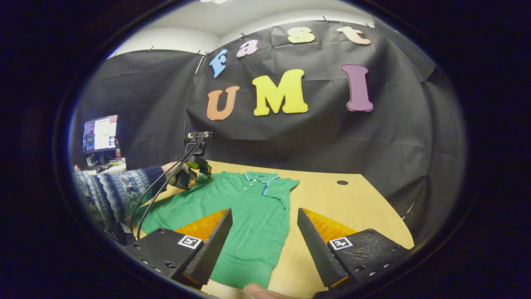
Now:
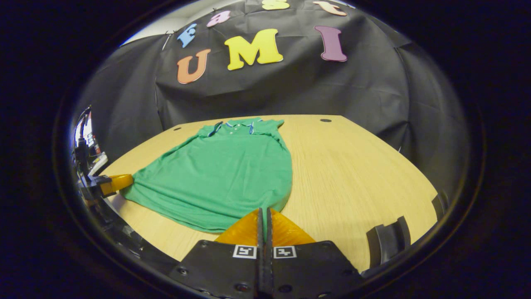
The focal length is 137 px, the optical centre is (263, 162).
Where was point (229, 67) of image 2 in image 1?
[255, 112]
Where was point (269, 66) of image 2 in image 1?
[294, 116]
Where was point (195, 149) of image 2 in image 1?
[208, 198]
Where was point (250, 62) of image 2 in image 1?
[276, 110]
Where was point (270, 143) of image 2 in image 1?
[276, 210]
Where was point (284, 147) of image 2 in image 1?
[287, 217]
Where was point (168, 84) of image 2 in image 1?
[197, 116]
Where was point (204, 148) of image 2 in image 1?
[216, 200]
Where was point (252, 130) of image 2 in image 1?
[264, 190]
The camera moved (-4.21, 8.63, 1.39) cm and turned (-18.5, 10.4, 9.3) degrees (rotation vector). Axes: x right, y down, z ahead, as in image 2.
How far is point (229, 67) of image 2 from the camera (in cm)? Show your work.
Same point in image 1: (255, 112)
Lens distortion: too large to triangulate
Estimated depth ≈ 60.7 cm
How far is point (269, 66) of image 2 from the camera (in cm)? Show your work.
Same point in image 1: (294, 116)
Lens distortion: too large to triangulate
Estimated depth ≈ 57.6 cm
